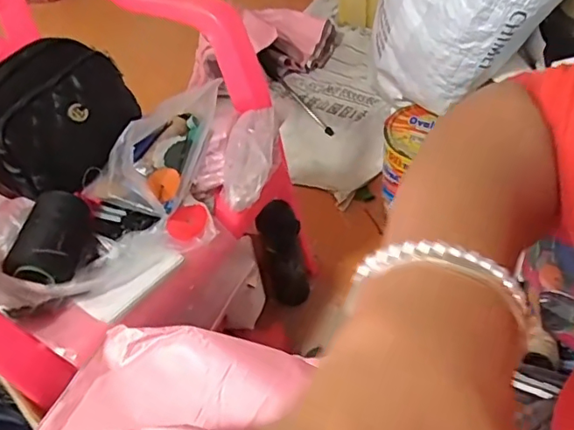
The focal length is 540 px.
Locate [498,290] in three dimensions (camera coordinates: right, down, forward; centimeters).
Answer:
(6.4, 2.3, 16.0)

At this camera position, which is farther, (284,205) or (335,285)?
(335,285)

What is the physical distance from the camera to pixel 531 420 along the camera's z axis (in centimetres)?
39.1

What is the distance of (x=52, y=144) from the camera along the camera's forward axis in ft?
2.083

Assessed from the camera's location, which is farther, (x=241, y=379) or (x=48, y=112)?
(x=48, y=112)

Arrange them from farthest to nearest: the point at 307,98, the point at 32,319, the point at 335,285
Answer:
the point at 307,98 → the point at 335,285 → the point at 32,319

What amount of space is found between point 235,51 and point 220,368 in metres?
0.434

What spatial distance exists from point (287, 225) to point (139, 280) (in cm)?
27.4

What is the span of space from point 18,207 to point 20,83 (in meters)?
0.141

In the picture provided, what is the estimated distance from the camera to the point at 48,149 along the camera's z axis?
2.078 ft

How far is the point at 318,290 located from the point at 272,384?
527mm

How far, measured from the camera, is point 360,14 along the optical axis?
1.474 m

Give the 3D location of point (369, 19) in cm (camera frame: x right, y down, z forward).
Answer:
(22.4, -53.0, 144.0)

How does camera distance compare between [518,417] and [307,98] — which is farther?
[307,98]

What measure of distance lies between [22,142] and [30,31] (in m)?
0.217

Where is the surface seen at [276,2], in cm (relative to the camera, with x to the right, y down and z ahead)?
(-3.1, -67.6, 170.4)

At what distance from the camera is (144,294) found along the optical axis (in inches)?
23.34

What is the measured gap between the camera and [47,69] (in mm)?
644

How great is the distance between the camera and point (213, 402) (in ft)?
1.382

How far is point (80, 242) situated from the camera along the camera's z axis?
60.6 centimetres

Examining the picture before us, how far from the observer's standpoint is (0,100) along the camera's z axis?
24.51 inches

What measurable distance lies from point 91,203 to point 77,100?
0.124m

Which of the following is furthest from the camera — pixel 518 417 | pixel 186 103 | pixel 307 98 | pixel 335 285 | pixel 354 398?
pixel 307 98
